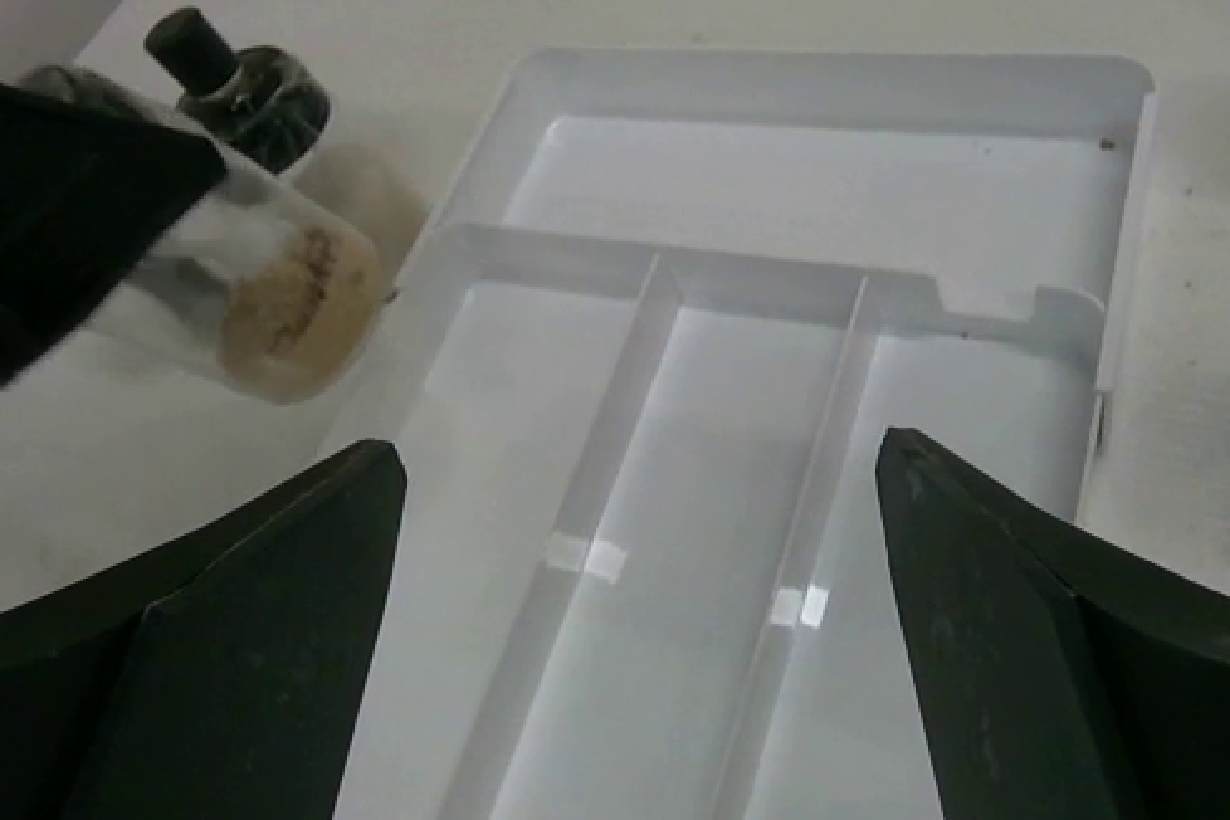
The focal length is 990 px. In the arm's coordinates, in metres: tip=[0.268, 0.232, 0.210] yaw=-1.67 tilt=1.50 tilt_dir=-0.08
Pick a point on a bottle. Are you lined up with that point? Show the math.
Bottle: pixel (255, 99)
Where the gripper would land if lowered vertically: (855, 739)
Error right in the picture ~ -0.180 m
Error up in the picture ~ 0.218 m
Picture right, in the arm's axes = (cos(yaw), sin(yaw)) = (cos(-1.67), sin(-1.67)) = (-0.099, -0.995)
Picture up, in the arm's axes = (-sin(yaw), cos(yaw)) = (0.995, -0.099)
Move = error right * picture right + error up * picture up = -0.180 * (-0.099, -0.995) + 0.218 * (0.995, -0.099) = (0.235, 0.158) m
New position = tip + move = (0.268, 0.232) + (0.235, 0.158) = (0.503, 0.390) m
Distance to move = sqrt(0.235**2 + 0.158**2) = 0.283 m
Lined up (within 0.02 m)? 0.283 >= 0.02, so no
